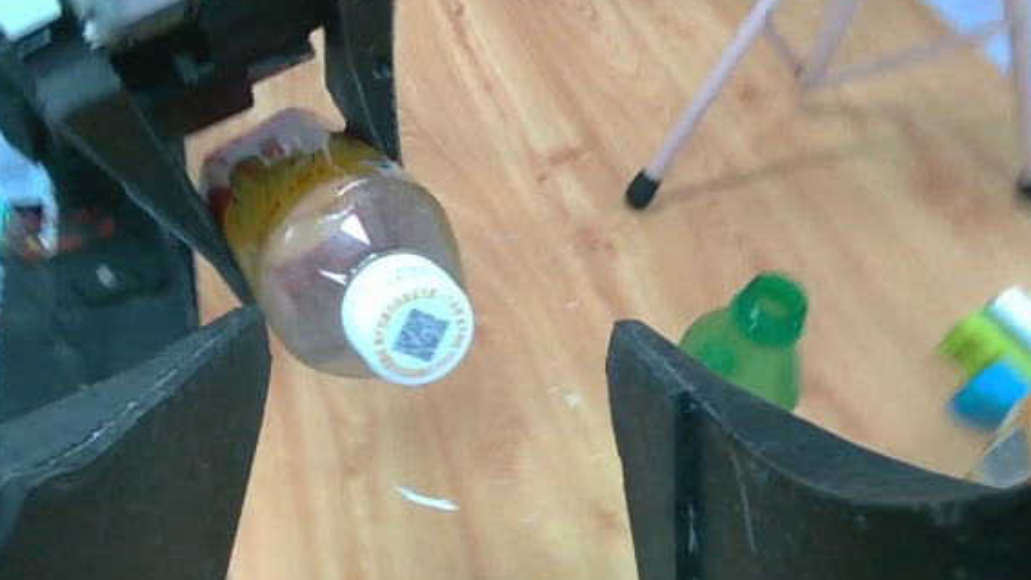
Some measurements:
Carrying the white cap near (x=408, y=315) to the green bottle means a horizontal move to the right in the frame.
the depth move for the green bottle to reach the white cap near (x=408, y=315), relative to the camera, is closer
